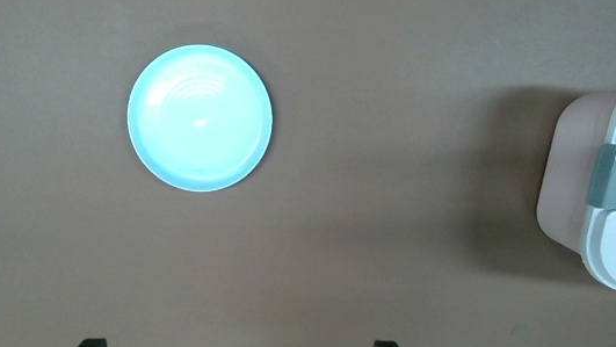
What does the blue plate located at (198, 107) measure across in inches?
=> 7.3
